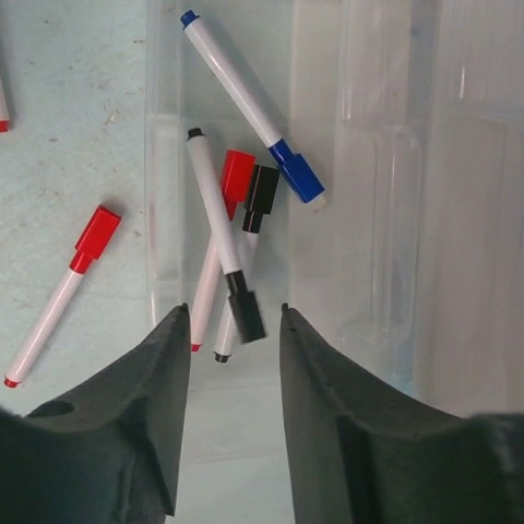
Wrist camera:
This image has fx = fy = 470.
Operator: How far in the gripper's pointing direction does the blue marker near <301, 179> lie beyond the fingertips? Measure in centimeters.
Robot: 9.6 centimeters.
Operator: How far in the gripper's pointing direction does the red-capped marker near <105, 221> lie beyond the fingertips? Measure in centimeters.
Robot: 8.0 centimeters.
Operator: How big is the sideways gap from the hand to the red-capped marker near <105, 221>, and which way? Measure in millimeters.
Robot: Left: 64 millimeters.
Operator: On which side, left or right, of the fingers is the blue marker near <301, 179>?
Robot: Right.
